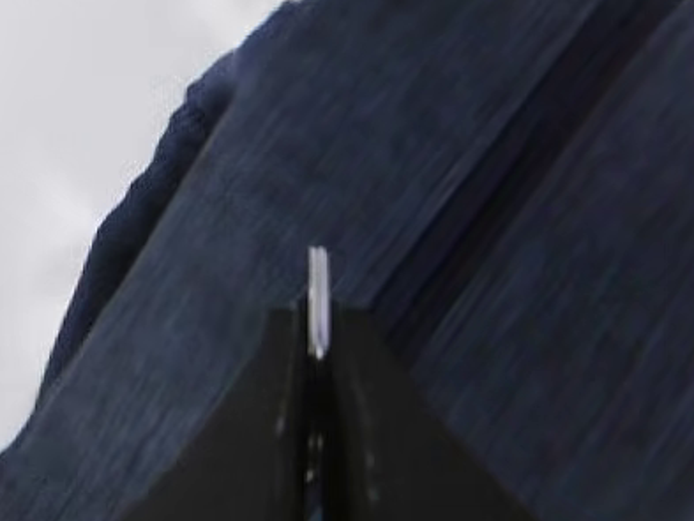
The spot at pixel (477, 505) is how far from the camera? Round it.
3 inches
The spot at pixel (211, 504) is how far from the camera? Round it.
3 inches
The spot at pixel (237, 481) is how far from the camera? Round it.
3 inches
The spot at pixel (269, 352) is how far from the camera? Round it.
4 inches
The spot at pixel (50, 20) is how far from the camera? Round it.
17 inches
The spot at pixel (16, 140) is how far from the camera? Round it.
17 inches
